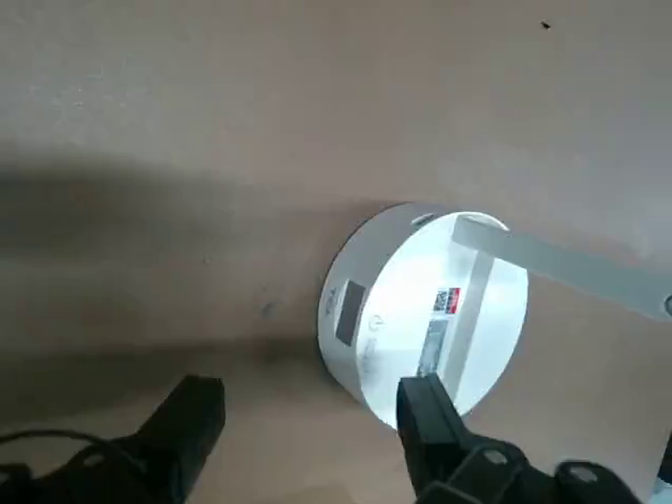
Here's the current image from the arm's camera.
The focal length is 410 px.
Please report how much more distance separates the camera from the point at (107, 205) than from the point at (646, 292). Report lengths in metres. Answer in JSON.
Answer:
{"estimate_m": 0.028}
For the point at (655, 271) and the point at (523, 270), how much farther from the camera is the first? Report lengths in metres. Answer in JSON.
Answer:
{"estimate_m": 0.171}
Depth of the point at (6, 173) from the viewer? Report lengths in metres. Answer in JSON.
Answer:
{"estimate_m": 0.133}
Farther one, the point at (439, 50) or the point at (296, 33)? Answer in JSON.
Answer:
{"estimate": "point at (439, 50)"}
